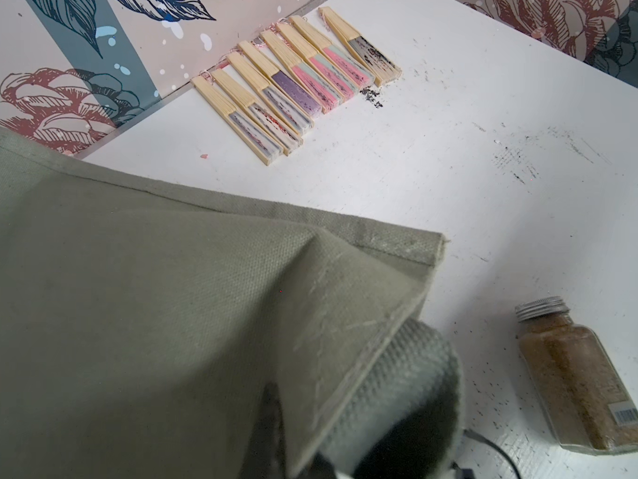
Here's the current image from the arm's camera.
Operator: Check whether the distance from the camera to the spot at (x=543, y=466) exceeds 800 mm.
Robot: No.
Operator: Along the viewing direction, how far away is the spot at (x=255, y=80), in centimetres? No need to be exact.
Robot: 48 cm.
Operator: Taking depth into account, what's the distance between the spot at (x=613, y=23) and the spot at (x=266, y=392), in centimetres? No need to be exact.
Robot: 73 cm.
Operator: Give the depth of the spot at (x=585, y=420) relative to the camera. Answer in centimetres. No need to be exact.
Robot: 29 cm.
